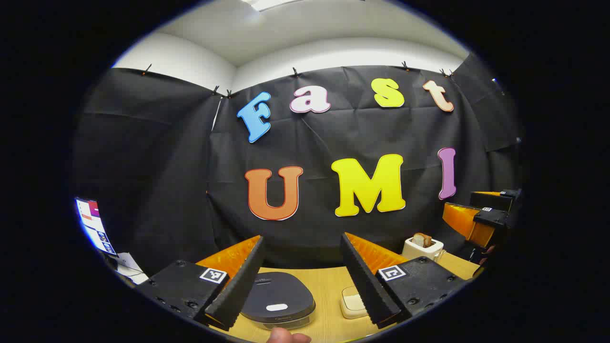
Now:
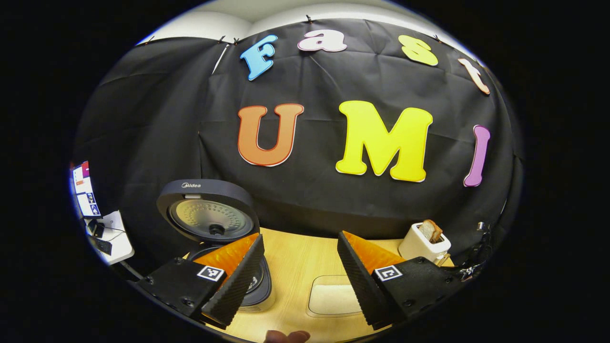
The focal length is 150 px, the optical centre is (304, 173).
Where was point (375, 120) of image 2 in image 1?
[359, 172]
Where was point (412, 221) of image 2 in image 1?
[404, 238]
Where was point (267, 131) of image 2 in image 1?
[274, 191]
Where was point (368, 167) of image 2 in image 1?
[360, 208]
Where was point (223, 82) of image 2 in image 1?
[225, 141]
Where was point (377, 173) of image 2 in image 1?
[367, 211]
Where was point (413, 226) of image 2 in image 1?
[406, 240]
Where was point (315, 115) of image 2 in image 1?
[313, 174]
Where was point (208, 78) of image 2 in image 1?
[208, 135]
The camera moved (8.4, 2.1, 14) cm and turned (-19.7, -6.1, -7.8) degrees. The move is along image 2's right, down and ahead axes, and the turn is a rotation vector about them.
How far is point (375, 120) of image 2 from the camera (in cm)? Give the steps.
In image 1: (359, 172)
Lens distortion: too large to triangulate
Depth by eye ≈ 41.0 cm
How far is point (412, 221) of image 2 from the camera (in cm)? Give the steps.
In image 1: (404, 238)
Lens distortion: too large to triangulate
Depth by eye ≈ 45.1 cm
